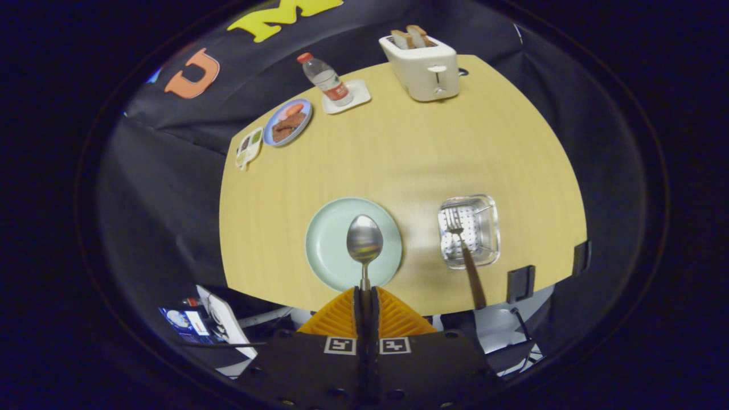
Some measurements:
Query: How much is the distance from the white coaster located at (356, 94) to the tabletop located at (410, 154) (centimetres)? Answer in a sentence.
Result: The vector from the white coaster located at (356, 94) to the tabletop located at (410, 154) has a length of 28.9 centimeters.
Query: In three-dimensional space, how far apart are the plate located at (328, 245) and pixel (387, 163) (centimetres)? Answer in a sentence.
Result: From the plate located at (328, 245) to pixel (387, 163) it is 22.9 centimeters.
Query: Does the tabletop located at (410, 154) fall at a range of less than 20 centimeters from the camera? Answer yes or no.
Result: no
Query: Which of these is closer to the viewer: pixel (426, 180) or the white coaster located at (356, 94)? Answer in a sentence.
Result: Checking pixel (426, 180) against the white coaster located at (356, 94), the one with less depth is pixel (426, 180).
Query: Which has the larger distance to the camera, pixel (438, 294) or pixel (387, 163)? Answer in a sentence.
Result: Between pixel (438, 294) and pixel (387, 163), the greater distance from the camera belongs to pixel (387, 163).
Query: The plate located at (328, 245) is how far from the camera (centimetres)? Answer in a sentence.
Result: The distance between the camera and the plate located at (328, 245) comes out to 36.8 centimeters.
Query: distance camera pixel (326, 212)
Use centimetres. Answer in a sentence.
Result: The distance from the camera to pixel (326, 212) is 36.8 centimeters.
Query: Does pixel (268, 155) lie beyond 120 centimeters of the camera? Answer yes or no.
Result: no
